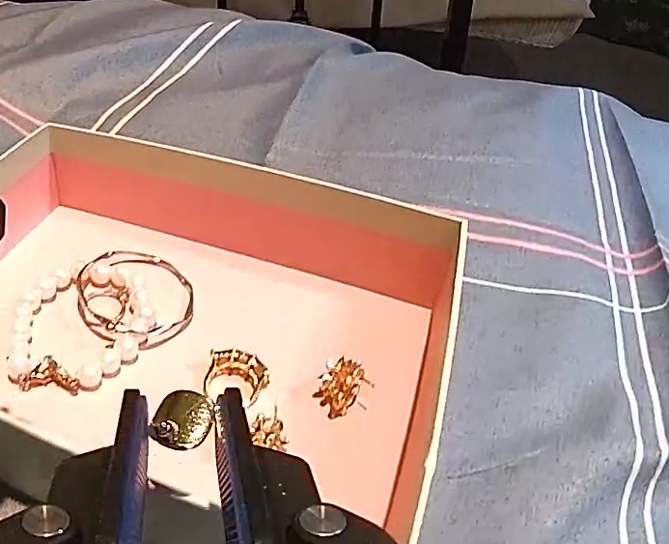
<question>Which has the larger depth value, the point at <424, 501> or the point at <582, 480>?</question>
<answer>Looks like the point at <582, 480>.</answer>
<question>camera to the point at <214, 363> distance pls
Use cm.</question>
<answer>That's 21.8 centimetres.</answer>
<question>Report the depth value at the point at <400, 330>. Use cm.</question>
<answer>The point at <400, 330> sits about 25.4 centimetres away.</answer>
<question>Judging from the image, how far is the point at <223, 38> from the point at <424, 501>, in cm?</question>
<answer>Looks like 38.2 centimetres.</answer>
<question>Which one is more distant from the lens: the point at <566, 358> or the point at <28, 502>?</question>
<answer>Looks like the point at <566, 358>.</answer>
